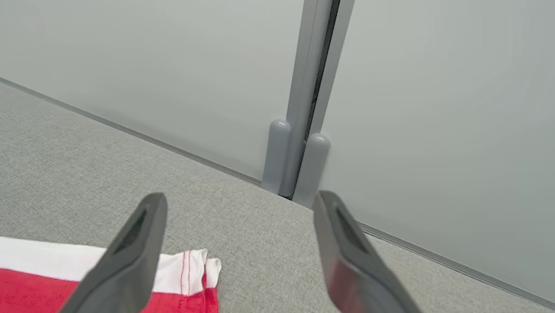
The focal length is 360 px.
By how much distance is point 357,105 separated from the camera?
0.569 m

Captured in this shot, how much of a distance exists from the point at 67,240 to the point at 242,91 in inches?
16.87

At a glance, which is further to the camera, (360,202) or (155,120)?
(155,120)

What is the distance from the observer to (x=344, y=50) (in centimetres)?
53.2

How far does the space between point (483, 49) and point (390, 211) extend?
295mm

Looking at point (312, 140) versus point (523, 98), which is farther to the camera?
point (312, 140)

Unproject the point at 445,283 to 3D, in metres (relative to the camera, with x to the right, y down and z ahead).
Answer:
(0.132, 0.101, 0.301)

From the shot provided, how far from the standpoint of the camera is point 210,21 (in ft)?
1.926

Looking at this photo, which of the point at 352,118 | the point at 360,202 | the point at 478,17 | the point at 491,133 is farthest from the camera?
the point at 360,202

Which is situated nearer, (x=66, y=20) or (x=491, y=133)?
(x=491, y=133)

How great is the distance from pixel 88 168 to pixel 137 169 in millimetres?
47

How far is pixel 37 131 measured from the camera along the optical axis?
15.08 inches

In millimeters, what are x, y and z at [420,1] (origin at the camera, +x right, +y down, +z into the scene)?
(168, -184, 460)

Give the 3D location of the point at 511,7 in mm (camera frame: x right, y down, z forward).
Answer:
(254, -162, 427)

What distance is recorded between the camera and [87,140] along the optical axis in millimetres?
382

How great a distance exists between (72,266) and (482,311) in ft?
0.998

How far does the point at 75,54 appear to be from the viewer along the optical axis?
0.765 meters

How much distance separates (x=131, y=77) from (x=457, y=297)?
682 mm

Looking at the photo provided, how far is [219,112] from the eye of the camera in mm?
688

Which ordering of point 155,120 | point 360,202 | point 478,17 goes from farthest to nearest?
point 155,120 → point 360,202 → point 478,17

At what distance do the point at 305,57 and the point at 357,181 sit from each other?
9.08 inches

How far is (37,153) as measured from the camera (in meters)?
0.347

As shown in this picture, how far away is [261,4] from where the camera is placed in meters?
0.541
